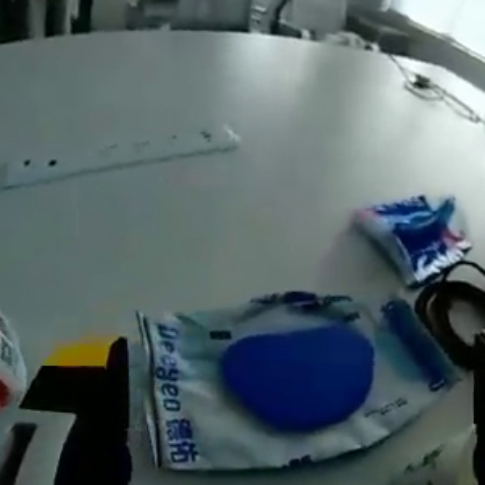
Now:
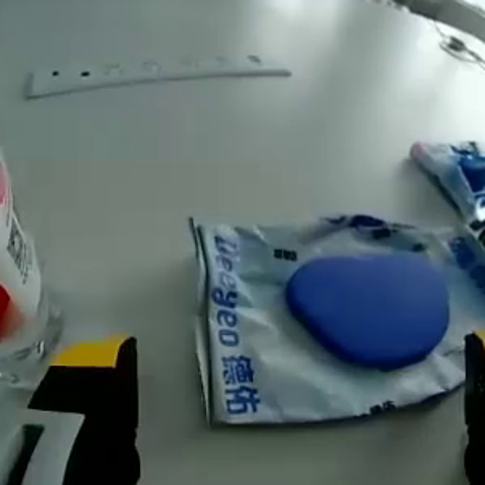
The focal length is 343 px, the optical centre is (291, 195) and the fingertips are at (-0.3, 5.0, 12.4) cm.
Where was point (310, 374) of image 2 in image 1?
[239, 434]
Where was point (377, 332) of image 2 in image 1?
[301, 397]
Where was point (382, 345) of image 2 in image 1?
[305, 409]
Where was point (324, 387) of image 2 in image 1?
[251, 444]
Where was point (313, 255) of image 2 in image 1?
[245, 333]
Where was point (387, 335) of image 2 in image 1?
[310, 400]
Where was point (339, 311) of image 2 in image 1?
[266, 381]
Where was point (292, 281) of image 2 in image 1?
[225, 356]
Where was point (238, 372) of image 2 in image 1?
[180, 431]
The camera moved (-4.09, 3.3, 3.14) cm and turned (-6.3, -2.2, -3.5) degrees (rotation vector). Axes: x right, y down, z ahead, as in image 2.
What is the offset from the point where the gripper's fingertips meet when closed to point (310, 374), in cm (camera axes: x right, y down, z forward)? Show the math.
In image 1: (239, 434)
Lens distortion: too large to triangulate
Depth by eye ≈ 14.9 cm
Right of the camera ≈ 0.9 cm
Down from the camera ≈ 8.6 cm
Offset = (right, down, depth) − fingertips = (0.9, 8.6, 14.9) − (-0.3, 5.0, 12.4) = (1.2, 3.6, 2.5) cm
Between the fingers? no
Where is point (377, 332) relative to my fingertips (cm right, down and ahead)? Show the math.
In image 1: (301, 397)
Lens distortion: too large to triangulate
Depth by eye ≈ 16.8 cm
Right of the camera ≈ 4.6 cm
Down from the camera ≈ 7.3 cm
Offset = (right, down, depth) − fingertips = (4.6, 7.3, 16.8) − (-0.3, 5.0, 12.4) = (4.9, 2.3, 4.4) cm
Between the fingers? no
